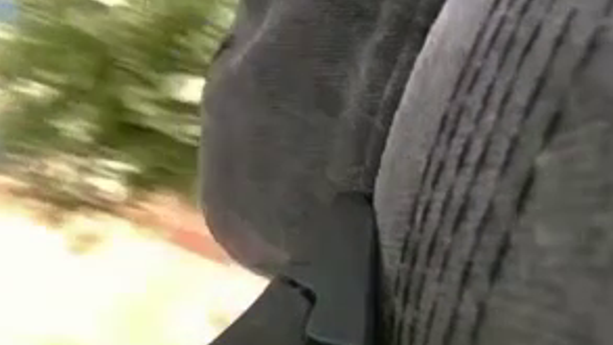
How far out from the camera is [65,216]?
0.383 meters

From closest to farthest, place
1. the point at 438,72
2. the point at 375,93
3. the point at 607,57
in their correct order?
the point at 607,57
the point at 438,72
the point at 375,93

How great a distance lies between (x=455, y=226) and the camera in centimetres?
7.5

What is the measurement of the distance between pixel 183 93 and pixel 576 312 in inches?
11.96

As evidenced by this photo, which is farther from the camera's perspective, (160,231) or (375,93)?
(160,231)

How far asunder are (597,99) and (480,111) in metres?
0.016

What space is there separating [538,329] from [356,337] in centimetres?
1.6

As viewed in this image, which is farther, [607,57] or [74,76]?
[74,76]

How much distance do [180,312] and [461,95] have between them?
0.439m

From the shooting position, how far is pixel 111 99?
0.343 metres

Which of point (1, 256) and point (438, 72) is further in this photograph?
point (1, 256)

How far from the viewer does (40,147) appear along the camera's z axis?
1.150 ft

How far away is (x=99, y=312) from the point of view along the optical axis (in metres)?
0.513

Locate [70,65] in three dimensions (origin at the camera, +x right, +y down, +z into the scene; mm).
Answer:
(-118, -54, 339)

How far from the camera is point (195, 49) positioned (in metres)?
0.352

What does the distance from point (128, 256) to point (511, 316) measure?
482 mm

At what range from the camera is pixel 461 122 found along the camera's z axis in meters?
0.079

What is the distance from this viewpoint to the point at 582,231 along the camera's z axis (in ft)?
0.200

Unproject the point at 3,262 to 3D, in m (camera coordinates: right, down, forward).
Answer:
(-0.240, 0.070, 0.552)

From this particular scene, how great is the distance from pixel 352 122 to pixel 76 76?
250 mm

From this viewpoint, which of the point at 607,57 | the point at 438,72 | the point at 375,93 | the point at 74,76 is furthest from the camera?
the point at 74,76

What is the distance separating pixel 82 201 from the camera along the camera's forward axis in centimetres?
37.2

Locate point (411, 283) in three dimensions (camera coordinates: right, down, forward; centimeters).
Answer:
(1.2, 1.3, 8.1)
